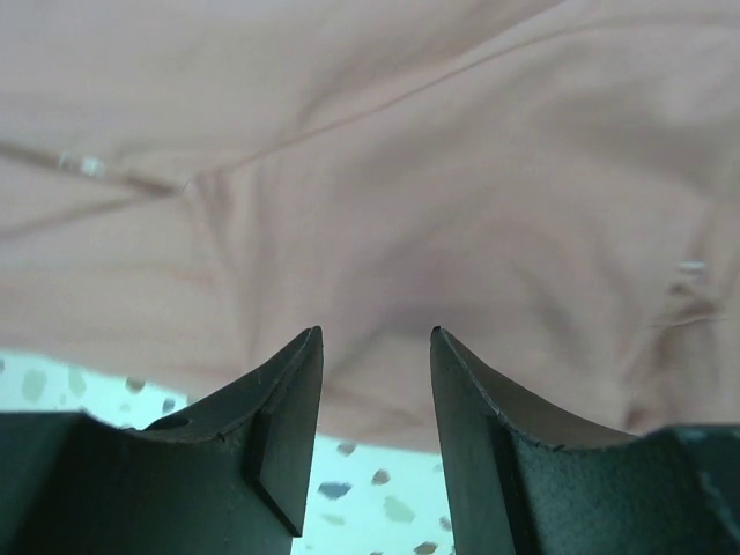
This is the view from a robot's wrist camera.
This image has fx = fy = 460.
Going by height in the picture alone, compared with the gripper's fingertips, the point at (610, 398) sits lower.
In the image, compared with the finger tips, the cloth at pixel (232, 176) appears higher.
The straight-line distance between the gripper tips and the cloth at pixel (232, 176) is 11.1 cm.
